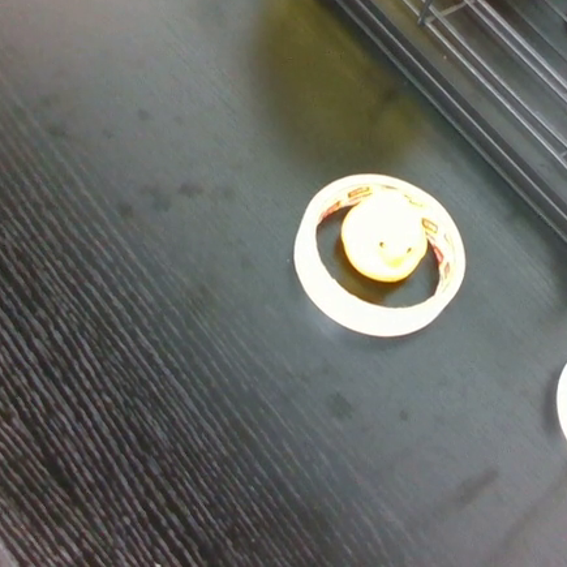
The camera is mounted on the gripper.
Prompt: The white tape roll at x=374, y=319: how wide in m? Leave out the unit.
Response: 0.094

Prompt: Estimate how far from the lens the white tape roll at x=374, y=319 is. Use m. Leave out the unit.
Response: 0.420

